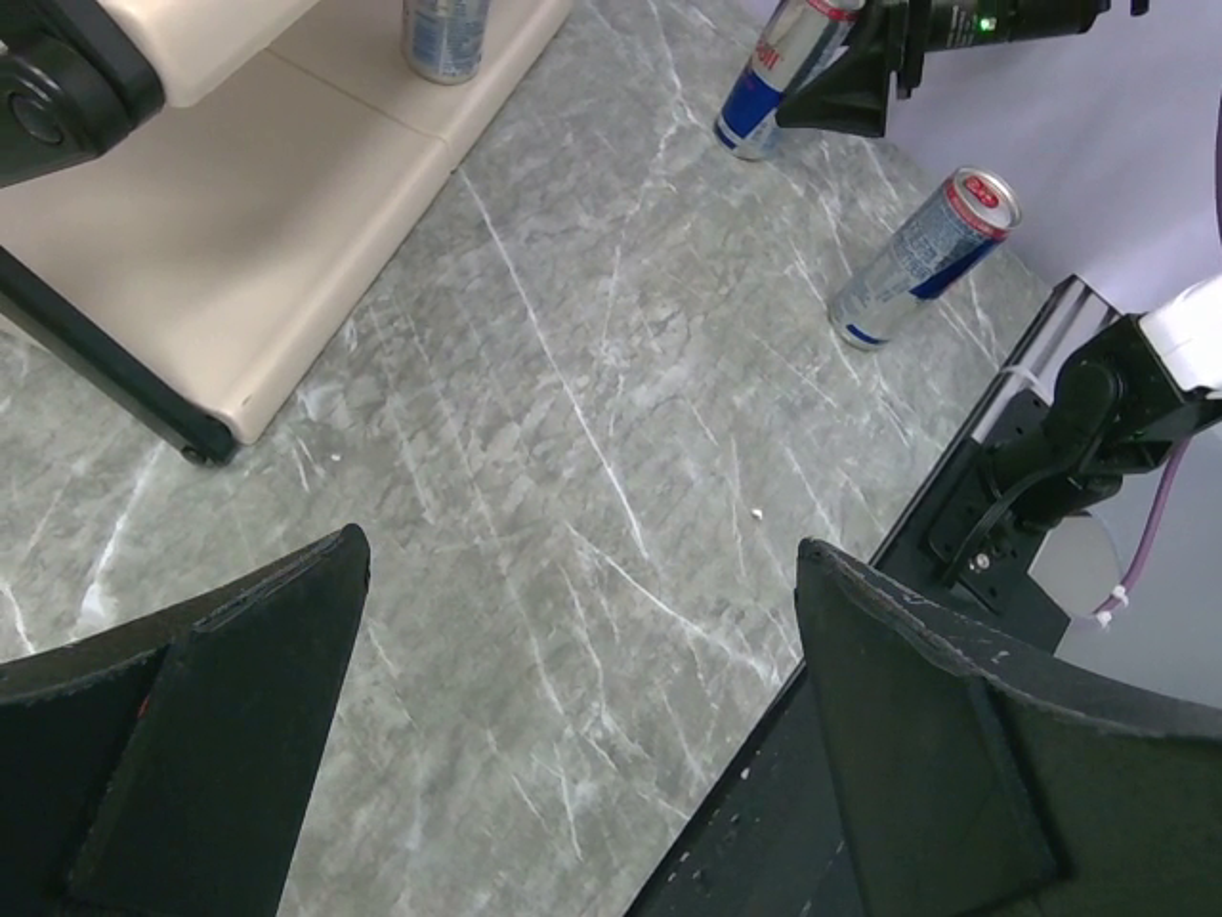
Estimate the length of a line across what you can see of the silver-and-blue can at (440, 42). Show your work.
Real size ≈ 4.9 cm
Edges: (403, 42), (482, 42)
Size in the image = 482 - 403 = 79 px
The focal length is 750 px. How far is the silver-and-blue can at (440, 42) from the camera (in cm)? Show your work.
Depth = focal length × real size / size in the image = 750 × 4.9 / 79 = 46.5 cm
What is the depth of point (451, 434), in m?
0.413
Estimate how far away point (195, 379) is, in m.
0.350
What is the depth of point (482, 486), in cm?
40.5
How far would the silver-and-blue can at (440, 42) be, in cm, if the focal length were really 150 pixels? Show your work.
Depth = focal length × real size / size in the image = 150 × 4.9 / 79 = 9.3 cm
